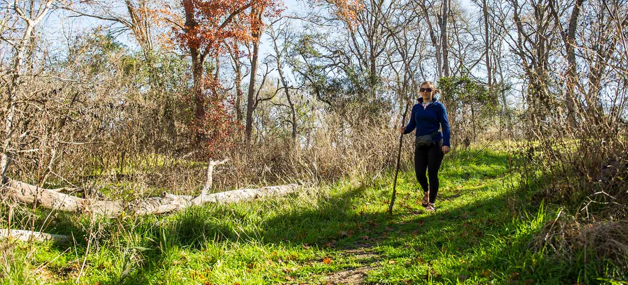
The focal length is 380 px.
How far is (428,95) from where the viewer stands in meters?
5.68

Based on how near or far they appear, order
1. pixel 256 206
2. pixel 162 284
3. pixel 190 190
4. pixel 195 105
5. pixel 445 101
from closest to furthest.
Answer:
1. pixel 162 284
2. pixel 256 206
3. pixel 190 190
4. pixel 445 101
5. pixel 195 105

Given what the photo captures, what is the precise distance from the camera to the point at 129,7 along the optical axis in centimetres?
1698

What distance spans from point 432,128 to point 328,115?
4.44 metres

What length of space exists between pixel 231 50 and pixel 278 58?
701 centimetres

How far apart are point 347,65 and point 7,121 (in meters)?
16.4

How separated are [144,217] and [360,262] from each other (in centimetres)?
284

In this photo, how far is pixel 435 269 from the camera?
11.5ft

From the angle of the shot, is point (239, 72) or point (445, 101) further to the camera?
point (239, 72)

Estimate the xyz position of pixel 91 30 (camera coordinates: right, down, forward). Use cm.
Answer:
(-909, -457, 1550)

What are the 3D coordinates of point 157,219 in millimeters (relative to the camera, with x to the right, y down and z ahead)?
(-1986, 975, 4812)

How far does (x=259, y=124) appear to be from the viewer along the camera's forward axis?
88.6ft

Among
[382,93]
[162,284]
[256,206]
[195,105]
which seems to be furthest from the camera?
[382,93]

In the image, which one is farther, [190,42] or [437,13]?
[437,13]

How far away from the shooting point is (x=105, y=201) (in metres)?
5.21

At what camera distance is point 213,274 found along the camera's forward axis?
12.3 ft

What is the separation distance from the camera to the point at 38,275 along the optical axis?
3512mm

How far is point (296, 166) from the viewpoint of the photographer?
385 inches

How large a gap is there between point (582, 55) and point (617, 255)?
222cm

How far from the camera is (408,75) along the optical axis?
2638cm

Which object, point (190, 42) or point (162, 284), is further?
point (190, 42)

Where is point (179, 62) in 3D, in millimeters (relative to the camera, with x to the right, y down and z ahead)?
(-5197, -3100, 14703)

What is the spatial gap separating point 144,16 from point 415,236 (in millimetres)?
16546
